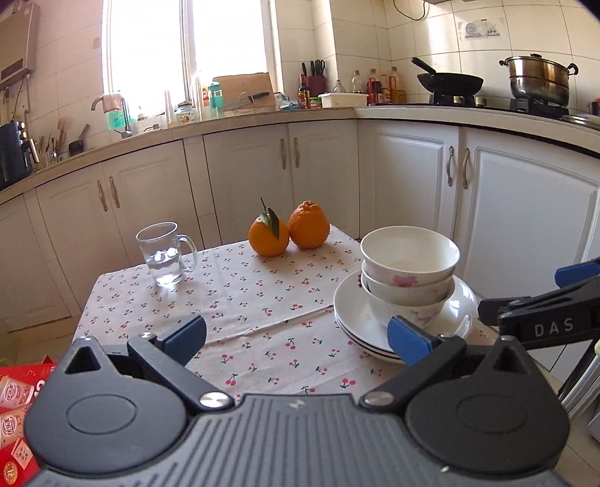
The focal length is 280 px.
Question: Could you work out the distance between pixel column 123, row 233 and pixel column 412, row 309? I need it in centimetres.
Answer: ~121 centimetres.

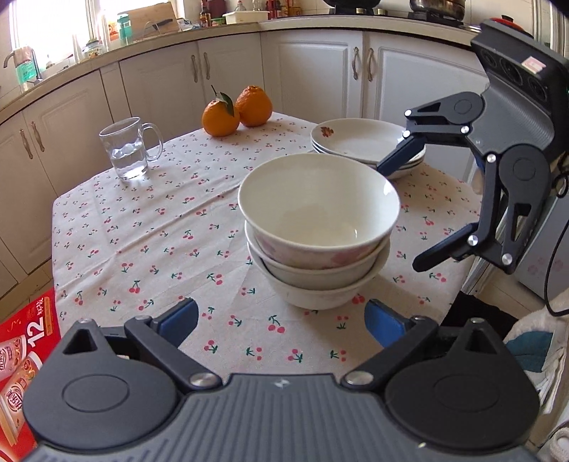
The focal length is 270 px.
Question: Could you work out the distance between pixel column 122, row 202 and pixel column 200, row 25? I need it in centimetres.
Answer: ~153 centimetres.

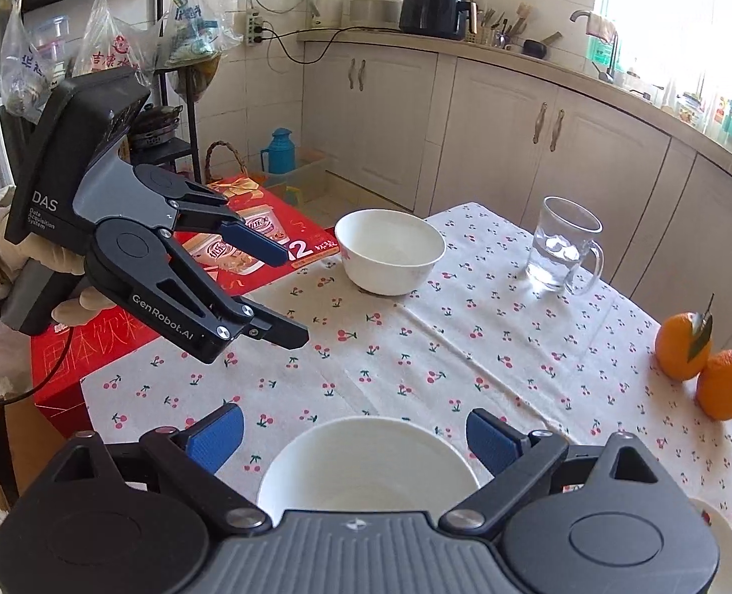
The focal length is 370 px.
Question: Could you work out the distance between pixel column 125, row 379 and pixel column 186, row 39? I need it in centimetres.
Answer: ~107 centimetres.

